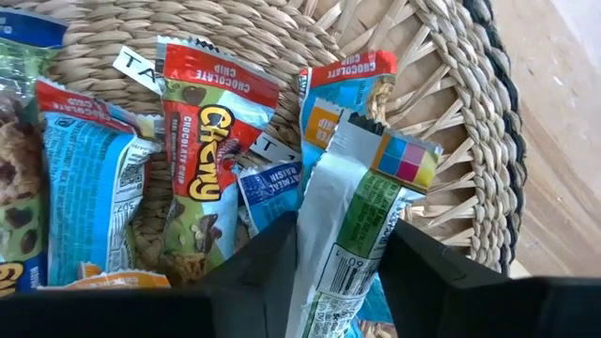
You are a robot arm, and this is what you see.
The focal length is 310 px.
<question>Is the surface at (x=284, y=157) farther from the camera than the surface at (x=97, y=130), or is it the other way around?</question>
<answer>the surface at (x=284, y=157)</answer>
<question>Work out how far the surface at (x=191, y=167) is from the camera's viewpoint.</question>
<answer>10.6 centimetres</answer>
<question>Range to the surface at (x=482, y=162)?</question>
<answer>14.6 centimetres</answer>
<question>Give the depth of the surface at (x=192, y=17) relative to the camera.</question>
<answer>11.4 centimetres</answer>
<question>What's the depth to the surface at (x=209, y=168)?</question>
<answer>10.8 centimetres</answer>
<question>Quick one: depth of the surface at (x=338, y=258)?</question>
<answer>9.2 centimetres</answer>
<question>Not the pixel distance, the real one: how far is the surface at (x=191, y=167) from the surface at (x=209, y=168)?</question>
<answer>0.6 centimetres</answer>
